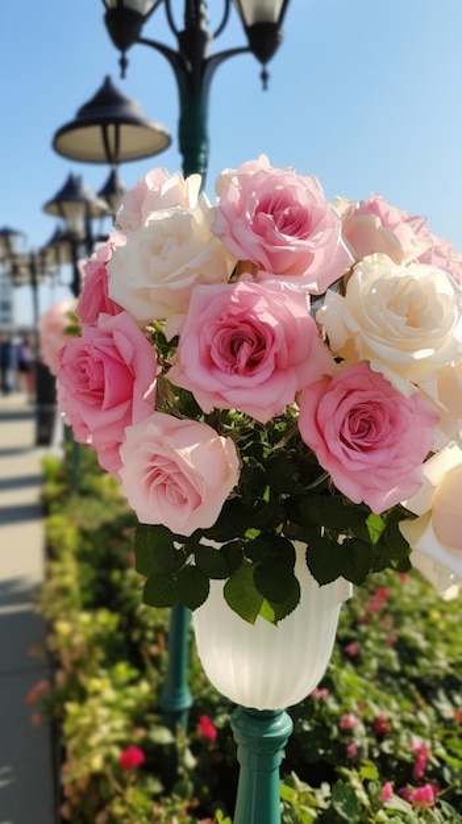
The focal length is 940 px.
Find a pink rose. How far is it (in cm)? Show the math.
Position in the image: (249, 348)
Opposite edges: (178, 354), (320, 341)
Size in pixels = sqrt((320 - 178)**2 + (354 - 341)**2) = 143 px
True size ~ 10.9 cm
Distance from the camera = focal length * true size / size in pixels = 940 * 10.9 / 143 = 71.7 cm
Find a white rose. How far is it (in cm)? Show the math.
Position in the image: (167, 265)
Opposite edges: (127, 309), (213, 209)
Size in pixels = sqrt((213 - 127)**2 + (309 - 209)**2) = 132 px
True size ~ 10.8 cm
Distance from the camera = focal length * true size / size in pixels = 940 * 10.8 / 132 = 76.9 cm
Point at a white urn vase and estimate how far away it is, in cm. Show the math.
Position in the image: (270, 645)
Opposite edges: (207, 675), (350, 594)
Size in pixels = sqrt((350 - 207)**2 + (675 - 594)**2) = 164 px
True size ~ 16.3 cm
Distance from the camera = focal length * true size / size in pixels = 940 * 16.3 / 164 = 93.4 cm
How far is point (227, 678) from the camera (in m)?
0.95
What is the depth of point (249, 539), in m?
0.83
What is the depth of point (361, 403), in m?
0.73
